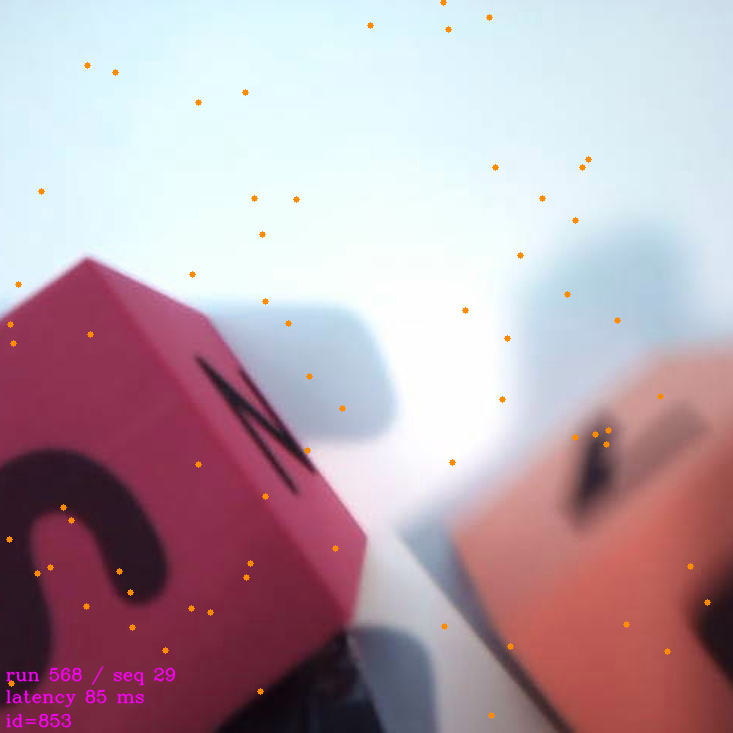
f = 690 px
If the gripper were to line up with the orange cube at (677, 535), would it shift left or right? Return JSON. {"result": "right"}
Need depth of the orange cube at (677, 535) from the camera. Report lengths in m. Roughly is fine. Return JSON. {"result_m": 0.07}
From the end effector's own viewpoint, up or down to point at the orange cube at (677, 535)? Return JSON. {"result": "up"}
